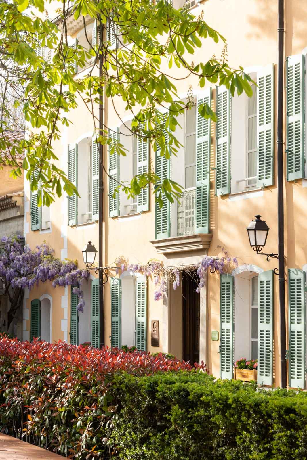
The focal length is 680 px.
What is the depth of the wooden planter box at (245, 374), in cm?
1149.2
